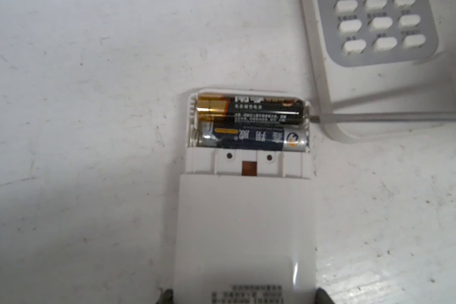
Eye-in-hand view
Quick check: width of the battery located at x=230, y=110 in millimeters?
12 millimetres
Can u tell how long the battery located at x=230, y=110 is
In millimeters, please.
47 millimetres
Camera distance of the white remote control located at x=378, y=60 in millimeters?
99 millimetres
